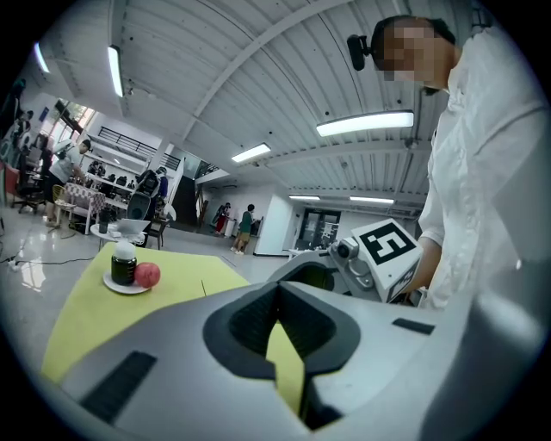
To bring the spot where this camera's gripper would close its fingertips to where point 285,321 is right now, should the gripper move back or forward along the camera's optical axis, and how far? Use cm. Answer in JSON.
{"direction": "back", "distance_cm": 1.9}

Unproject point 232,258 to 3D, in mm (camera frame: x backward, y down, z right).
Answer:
(-3128, 1000, -1117)

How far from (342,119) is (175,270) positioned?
1874 millimetres

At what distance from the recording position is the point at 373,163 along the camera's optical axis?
2.034 metres

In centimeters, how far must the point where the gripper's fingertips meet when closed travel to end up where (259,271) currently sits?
289.5

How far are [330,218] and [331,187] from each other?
1.133 m

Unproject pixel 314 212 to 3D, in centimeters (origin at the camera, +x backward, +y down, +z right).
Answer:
(-449.4, -25.6, 136.9)

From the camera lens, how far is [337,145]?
193.6 cm

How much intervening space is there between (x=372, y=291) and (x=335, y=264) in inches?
2.17

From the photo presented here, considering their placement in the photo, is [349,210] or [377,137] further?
[349,210]

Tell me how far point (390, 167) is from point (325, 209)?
256.6cm

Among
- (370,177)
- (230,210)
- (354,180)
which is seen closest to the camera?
(370,177)

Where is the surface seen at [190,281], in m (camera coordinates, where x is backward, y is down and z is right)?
(-0.372, 0.211, -0.290)

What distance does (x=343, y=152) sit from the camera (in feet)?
6.155

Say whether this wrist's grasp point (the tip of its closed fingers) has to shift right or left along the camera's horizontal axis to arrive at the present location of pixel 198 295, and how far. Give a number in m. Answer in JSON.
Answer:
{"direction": "left", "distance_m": 0.237}

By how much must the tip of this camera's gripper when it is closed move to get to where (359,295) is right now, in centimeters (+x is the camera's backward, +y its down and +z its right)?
(-0.4, 2.8, 8.1)

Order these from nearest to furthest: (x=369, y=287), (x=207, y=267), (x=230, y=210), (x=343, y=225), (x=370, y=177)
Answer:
1. (x=369, y=287)
2. (x=207, y=267)
3. (x=370, y=177)
4. (x=343, y=225)
5. (x=230, y=210)

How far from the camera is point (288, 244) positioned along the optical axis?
4619 mm

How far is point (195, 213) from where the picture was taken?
4976 mm

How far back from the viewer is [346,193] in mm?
3334

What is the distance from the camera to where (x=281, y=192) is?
4.386m

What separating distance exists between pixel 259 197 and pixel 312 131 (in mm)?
2946

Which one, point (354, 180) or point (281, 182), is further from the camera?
point (281, 182)

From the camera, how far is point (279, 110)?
157.2cm

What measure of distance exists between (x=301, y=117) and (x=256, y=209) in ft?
10.600

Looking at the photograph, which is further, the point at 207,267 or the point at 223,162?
the point at 223,162

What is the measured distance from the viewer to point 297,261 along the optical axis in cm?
17.5
